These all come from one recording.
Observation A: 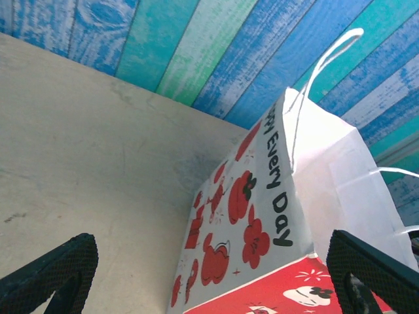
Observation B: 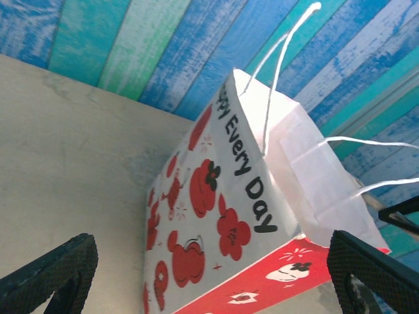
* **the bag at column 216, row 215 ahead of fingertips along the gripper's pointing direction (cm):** 10.7
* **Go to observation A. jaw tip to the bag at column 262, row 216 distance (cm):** 12.9
